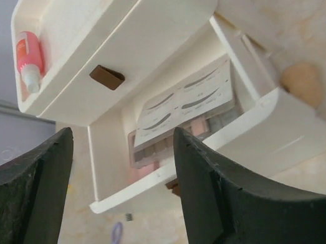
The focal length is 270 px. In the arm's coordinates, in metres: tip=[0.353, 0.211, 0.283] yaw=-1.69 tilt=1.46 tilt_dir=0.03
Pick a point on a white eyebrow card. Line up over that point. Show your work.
White eyebrow card: at (186, 95)
Where the gripper would land: (315, 188)
Offset right in the image ≈ -0.072 m
Offset up in the image ≈ 0.109 m
Image right, in the arm's axes = (cos(yaw), sin(yaw)) = (cos(-1.69), sin(-1.69)) = (-0.119, -0.993)
Image up, in the arm's axes = (-sin(yaw), cos(yaw)) = (0.993, -0.119)
Move = offset right · image right + offset up · image up = -0.072 · (-0.119, -0.993) + 0.109 · (0.993, -0.119) = (0.117, 0.059) m
New position = tip + move = (0.353, 0.211) + (0.117, 0.059) = (0.470, 0.270) m
Distance to move = √(0.117² + 0.059²) = 0.131 m
Lined up to begin with (within 0.02 m)? 0.131 ≥ 0.02, so no
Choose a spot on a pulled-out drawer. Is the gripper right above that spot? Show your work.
Pulled-out drawer: at (290, 126)
Where the gripper would land: (315, 188)
Offset right in the image ≈ 0.032 m, after correcting for the viewing angle (in raw pixels, the point is left of the landing spot)
Offset up in the image ≈ 0.034 m
Image right, in the arm's axes = (cos(yaw), sin(yaw)) = (cos(-1.69), sin(-1.69)) = (-0.119, -0.993)
Image up, in the arm's axes = (-sin(yaw), cos(yaw)) = (0.993, -0.119)
Move = offset right · image right + offset up · image up = 0.032 · (-0.119, -0.993) + 0.034 · (0.993, -0.119) = (0.030, -0.036) m
New position = tip + move = (0.353, 0.211) + (0.030, -0.036) = (0.383, 0.175) m
Distance to move = √(0.030² + (-0.036)²) = 0.047 m
Lined up (within 0.02 m)? 0.047 ≥ 0.02, so no
